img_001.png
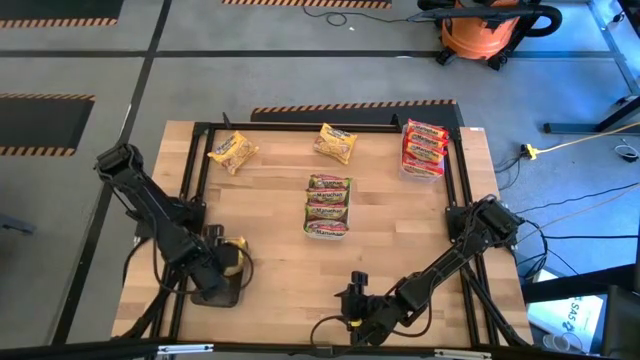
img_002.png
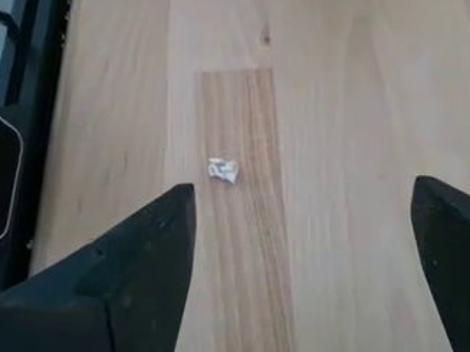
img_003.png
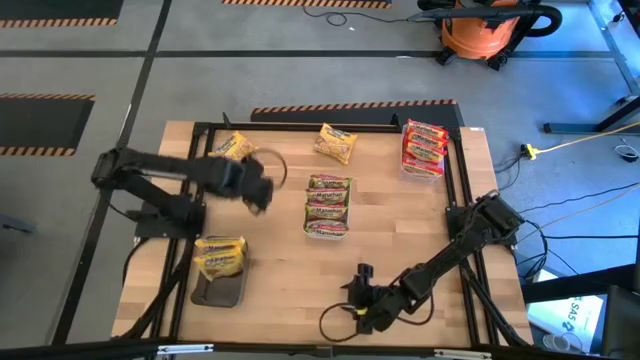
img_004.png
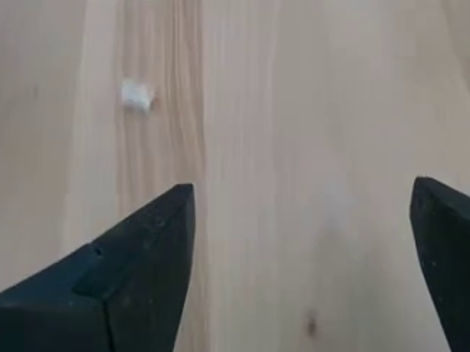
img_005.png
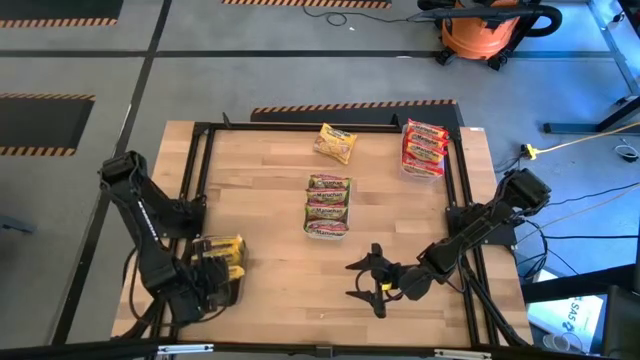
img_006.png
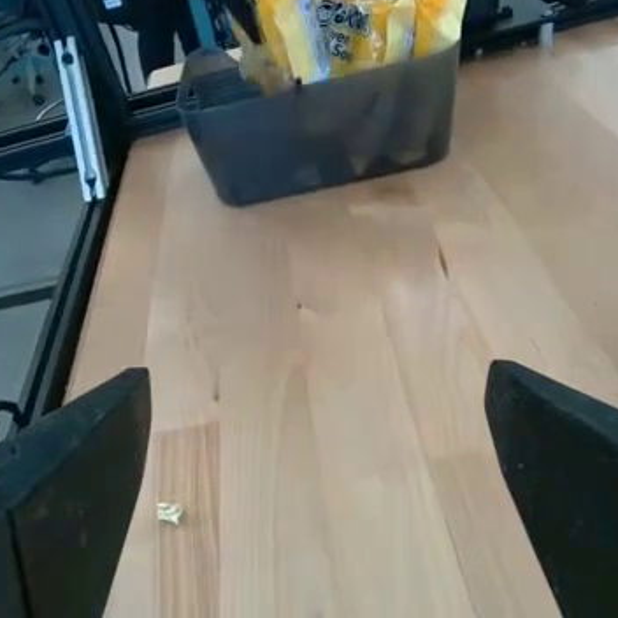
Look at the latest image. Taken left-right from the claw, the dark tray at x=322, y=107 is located 3.2cm right.
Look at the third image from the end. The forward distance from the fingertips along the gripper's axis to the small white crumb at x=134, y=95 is 6.6cm.
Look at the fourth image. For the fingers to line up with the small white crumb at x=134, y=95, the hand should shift 5.4cm left.
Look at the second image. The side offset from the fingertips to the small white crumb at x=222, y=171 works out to 2.3cm left.
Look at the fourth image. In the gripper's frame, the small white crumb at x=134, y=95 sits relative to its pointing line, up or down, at 0.8cm up.
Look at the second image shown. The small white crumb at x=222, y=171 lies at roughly 18.6cm from the camera.
